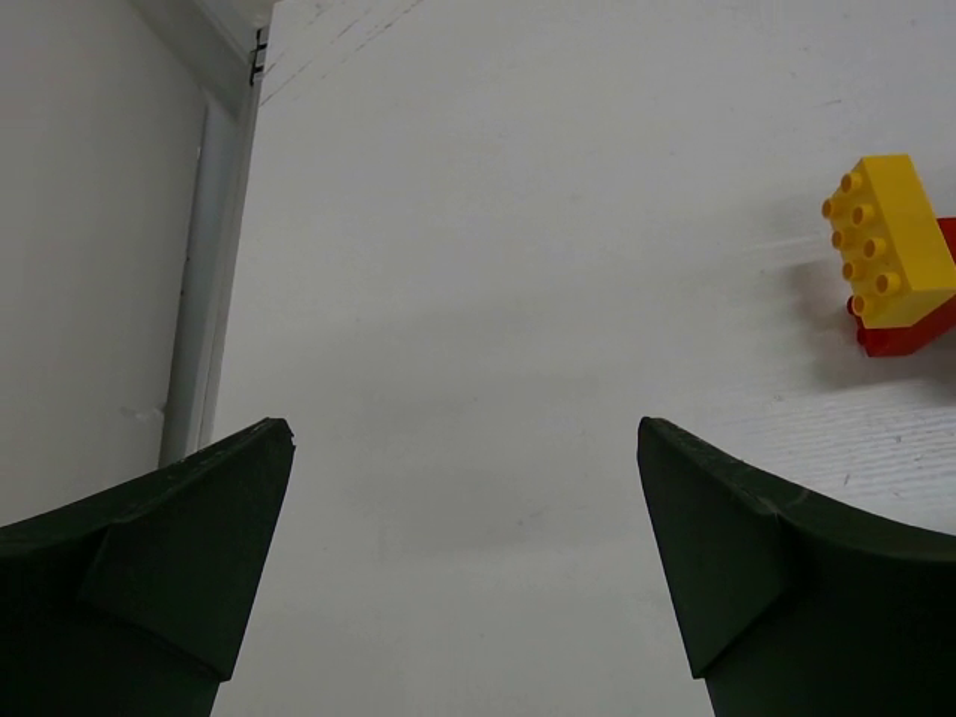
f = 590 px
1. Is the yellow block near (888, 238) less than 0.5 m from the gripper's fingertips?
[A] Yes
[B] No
[A] Yes
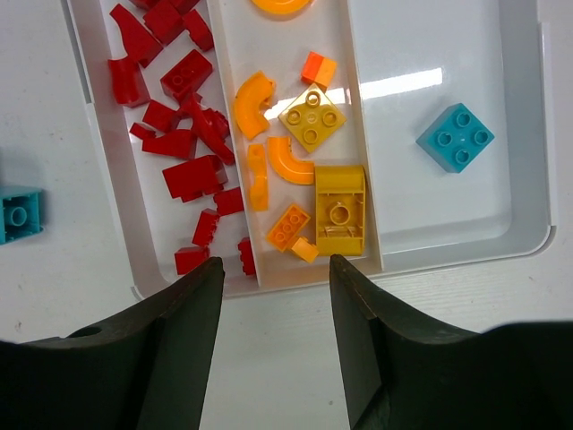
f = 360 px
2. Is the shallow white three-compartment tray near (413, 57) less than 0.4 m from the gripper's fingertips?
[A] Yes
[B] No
[A] Yes
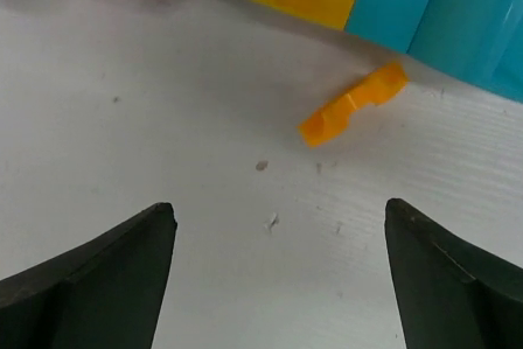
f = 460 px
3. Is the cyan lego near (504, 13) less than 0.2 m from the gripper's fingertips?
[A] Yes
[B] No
[A] Yes
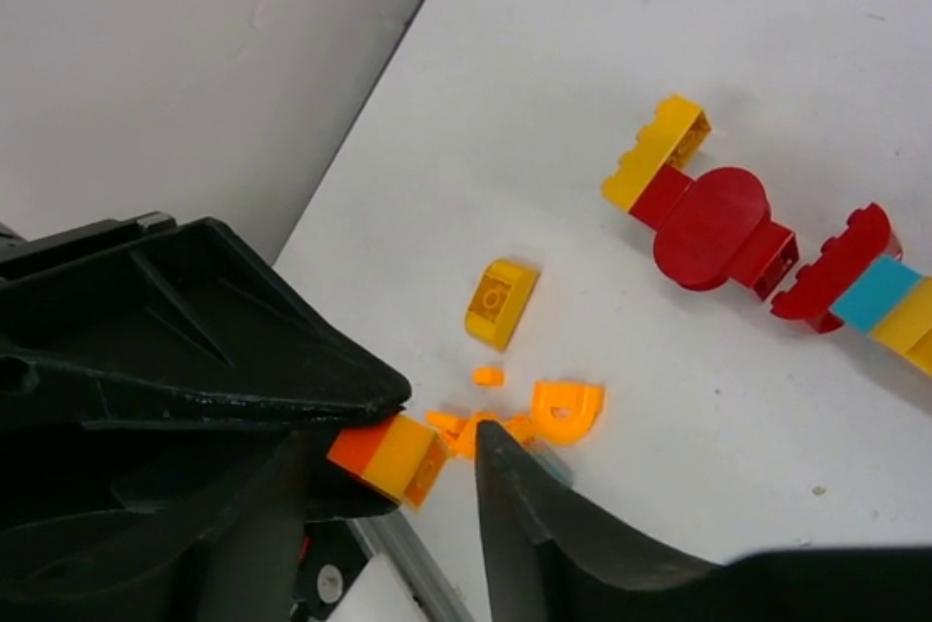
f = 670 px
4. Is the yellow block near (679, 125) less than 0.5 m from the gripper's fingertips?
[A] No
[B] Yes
[B] Yes
